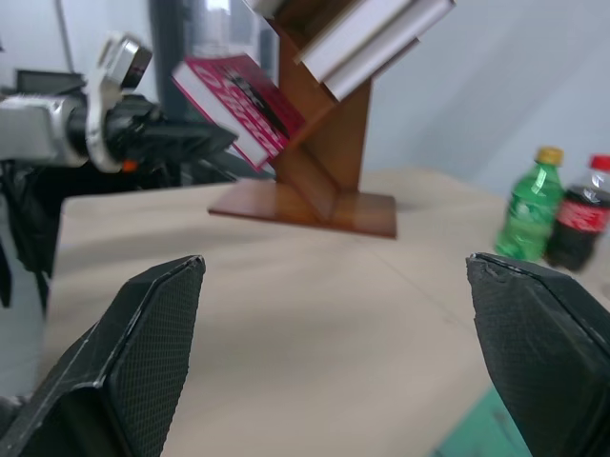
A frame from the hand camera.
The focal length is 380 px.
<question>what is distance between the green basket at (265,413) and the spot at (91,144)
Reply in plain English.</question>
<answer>The camera can't see the green basket from here.</answer>
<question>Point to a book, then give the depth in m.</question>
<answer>(239,103), 0.506 m</answer>
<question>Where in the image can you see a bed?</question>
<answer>I can't find the bed in this picture.</answer>
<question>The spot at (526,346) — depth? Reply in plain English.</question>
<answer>The camera sees the spot at (526,346) at a depth of 0.073 m.</answer>
